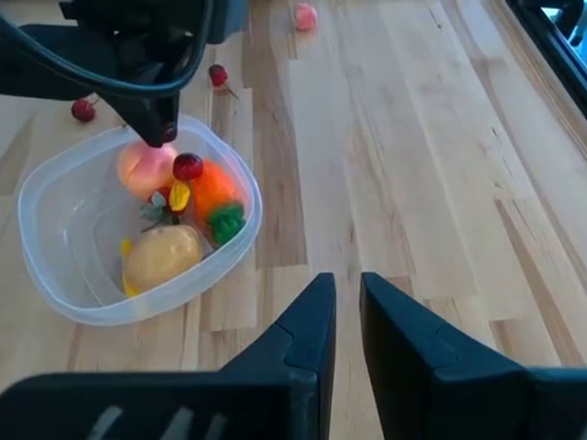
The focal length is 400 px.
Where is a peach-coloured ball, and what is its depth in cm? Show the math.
Location: (144, 163)
Edges: (118, 167), (172, 172)
Size in the image = sqrt((172 - 118)**2 + (172 - 167)**2) = 54 px
Actual size ~ 4.5 cm
Distance = focal length * actual size / size in the image = 400 * 4.5 / 54 = 33.3 cm
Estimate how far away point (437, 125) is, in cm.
42.7
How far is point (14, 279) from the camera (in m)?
0.32
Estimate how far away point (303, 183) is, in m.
0.38
